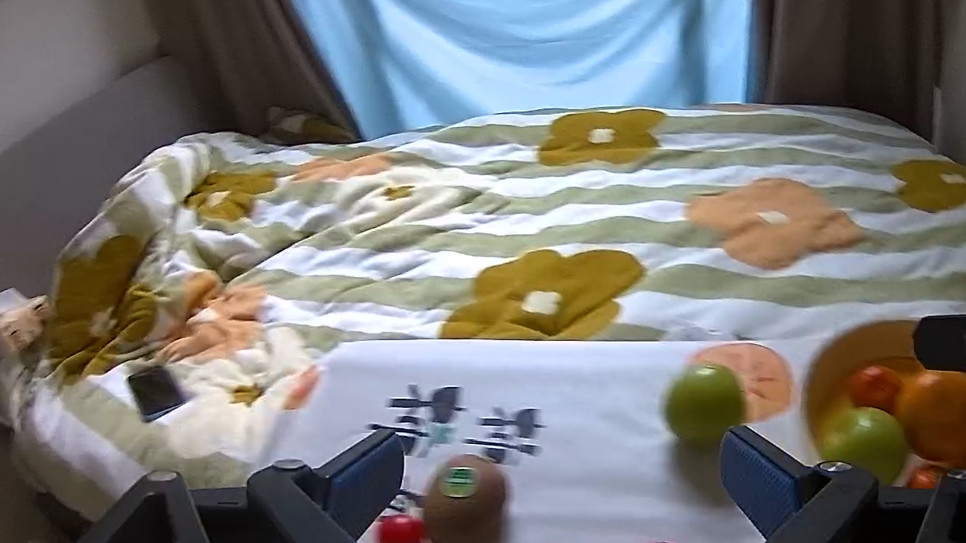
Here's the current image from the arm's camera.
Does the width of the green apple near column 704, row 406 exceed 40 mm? yep
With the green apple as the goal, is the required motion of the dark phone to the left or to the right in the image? right
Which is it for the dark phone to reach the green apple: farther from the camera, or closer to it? closer
